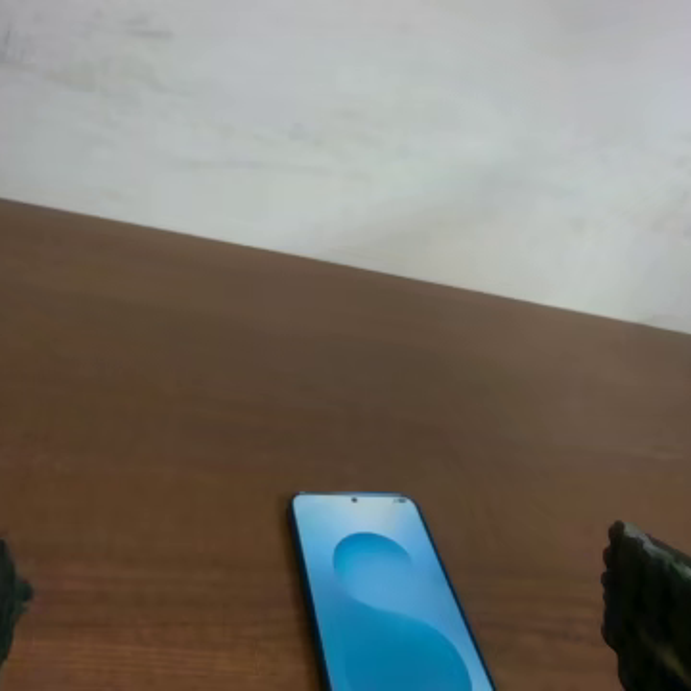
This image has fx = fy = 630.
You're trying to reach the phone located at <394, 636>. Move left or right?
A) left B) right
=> B
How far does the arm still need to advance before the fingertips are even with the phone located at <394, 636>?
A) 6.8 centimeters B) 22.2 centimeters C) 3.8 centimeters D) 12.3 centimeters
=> D
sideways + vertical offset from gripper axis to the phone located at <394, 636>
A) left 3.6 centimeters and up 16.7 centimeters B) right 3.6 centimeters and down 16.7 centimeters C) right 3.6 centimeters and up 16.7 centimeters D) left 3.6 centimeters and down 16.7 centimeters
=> B
